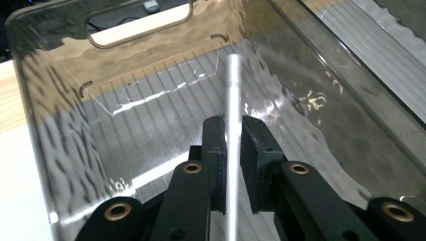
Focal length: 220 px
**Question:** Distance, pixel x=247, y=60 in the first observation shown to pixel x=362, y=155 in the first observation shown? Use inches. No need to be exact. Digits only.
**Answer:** 5

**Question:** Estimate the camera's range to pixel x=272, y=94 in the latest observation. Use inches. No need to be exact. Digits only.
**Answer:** 8

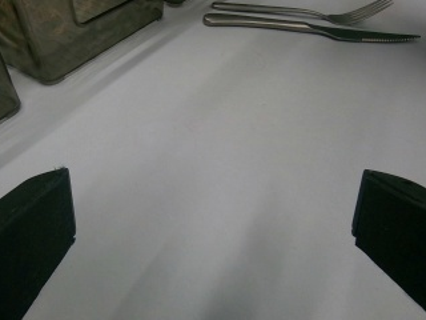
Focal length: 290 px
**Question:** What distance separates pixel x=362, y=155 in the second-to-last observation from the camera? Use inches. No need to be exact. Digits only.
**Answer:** 5

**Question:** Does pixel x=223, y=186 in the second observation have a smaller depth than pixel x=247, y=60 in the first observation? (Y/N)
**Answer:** Y

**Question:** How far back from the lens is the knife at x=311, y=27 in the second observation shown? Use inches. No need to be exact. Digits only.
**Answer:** 12

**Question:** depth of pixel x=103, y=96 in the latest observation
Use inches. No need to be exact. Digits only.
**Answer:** 8

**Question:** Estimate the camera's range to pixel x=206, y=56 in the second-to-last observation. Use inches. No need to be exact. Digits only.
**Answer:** 8

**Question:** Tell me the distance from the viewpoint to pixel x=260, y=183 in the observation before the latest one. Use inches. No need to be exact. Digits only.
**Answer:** 3

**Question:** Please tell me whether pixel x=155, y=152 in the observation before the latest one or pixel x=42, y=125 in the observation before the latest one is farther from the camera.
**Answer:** pixel x=155, y=152 in the observation before the latest one

